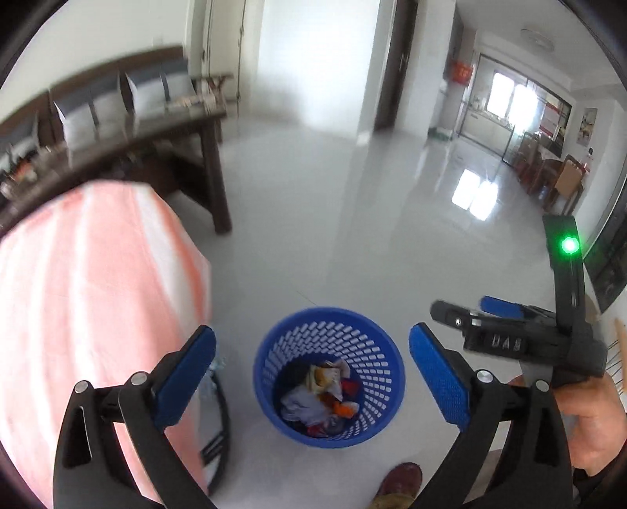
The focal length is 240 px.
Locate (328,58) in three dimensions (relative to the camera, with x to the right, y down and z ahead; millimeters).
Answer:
(150, -1959, 1653)

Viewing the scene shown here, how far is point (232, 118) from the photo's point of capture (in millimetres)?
2356

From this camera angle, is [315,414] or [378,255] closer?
[315,414]

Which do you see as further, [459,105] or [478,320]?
[459,105]

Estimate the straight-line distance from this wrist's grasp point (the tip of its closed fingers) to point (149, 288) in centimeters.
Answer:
15.3

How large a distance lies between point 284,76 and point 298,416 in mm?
2855

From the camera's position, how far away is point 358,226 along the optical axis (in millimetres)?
1011

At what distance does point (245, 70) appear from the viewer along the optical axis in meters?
2.152

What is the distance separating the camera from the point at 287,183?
1.229 metres

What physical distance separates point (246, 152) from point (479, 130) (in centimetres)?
449.2

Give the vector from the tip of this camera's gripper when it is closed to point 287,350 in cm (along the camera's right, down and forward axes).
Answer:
(-4.8, 13.4, 30.9)

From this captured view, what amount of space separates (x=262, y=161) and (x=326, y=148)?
0.610 m

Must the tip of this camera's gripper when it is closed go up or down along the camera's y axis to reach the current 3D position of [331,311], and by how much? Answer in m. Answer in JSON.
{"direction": "down", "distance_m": 0.050}

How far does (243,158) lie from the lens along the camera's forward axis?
56.17 inches

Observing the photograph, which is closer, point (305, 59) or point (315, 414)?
point (315, 414)

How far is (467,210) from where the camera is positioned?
4.487ft

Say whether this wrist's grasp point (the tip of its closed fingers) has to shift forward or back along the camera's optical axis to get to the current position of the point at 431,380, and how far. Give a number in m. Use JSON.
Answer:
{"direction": "back", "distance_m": 0.052}

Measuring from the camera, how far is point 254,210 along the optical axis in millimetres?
1004

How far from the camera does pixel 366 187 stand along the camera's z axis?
1312mm

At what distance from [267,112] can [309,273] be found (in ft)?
8.281

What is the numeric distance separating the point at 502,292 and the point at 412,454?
826 millimetres

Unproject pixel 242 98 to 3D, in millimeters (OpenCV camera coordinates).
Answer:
(-900, -2124, 2443)

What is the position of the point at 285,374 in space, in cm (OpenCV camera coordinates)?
(-5.6, 23.4, 46.4)

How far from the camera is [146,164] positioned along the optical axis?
0.752 meters

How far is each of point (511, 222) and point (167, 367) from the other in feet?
7.298

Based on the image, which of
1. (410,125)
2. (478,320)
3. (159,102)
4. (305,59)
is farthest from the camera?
(410,125)

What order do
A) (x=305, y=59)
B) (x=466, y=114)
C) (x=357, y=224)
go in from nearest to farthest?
(x=357, y=224)
(x=305, y=59)
(x=466, y=114)
